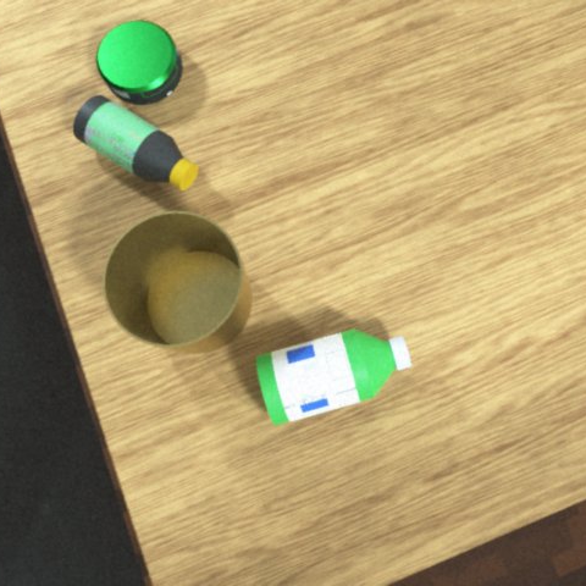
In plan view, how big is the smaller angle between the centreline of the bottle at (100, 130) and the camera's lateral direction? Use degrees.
Around 33 deg.
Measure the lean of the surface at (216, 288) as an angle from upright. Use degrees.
Around 90 deg.
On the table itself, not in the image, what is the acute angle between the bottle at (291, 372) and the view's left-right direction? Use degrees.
Around 14 deg.
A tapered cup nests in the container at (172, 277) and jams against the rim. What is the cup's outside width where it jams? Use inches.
Around 5 inches.
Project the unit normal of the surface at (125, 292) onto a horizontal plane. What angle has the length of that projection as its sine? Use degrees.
Around 86 deg.
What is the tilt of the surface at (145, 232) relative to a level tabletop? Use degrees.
Around 86 deg.
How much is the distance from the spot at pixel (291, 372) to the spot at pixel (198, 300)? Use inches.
Around 6 inches.
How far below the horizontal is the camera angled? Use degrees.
Around 76 deg.
